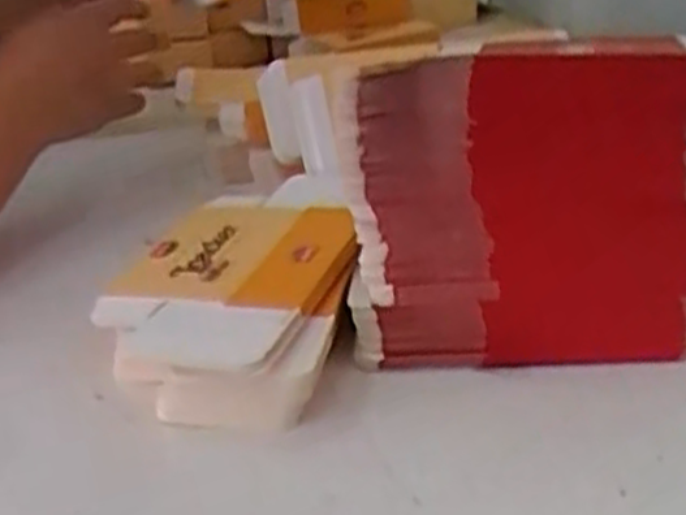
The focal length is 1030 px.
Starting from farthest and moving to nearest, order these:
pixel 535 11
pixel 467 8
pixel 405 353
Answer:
pixel 467 8 > pixel 535 11 > pixel 405 353

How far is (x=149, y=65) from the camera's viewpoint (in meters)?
0.779

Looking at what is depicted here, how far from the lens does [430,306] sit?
20.04 inches

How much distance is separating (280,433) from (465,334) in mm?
106

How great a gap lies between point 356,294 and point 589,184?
12.9 cm

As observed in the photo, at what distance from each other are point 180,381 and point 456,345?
0.453 ft

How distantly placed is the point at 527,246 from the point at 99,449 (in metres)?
0.226

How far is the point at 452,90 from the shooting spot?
1.557 feet

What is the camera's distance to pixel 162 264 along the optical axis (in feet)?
1.822

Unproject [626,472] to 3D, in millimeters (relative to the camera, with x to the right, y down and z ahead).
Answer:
(119, 90, 424)

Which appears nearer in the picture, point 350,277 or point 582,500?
point 582,500

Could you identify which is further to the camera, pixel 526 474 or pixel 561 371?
pixel 561 371

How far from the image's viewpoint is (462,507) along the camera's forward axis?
1.373 ft

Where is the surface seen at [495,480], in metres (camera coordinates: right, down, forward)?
(0.064, 0.094, 0.428)

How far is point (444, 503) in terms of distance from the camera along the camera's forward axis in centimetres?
42.3

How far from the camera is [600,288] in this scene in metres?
0.502

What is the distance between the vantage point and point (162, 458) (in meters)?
0.468

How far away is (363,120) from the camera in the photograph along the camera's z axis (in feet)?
1.591

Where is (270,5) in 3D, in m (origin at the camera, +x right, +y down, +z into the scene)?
(-0.074, -0.258, 1.063)

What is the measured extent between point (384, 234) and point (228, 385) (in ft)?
0.354

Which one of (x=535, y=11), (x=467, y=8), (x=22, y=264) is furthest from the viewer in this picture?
(x=467, y=8)

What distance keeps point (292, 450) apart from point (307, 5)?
28.97 inches
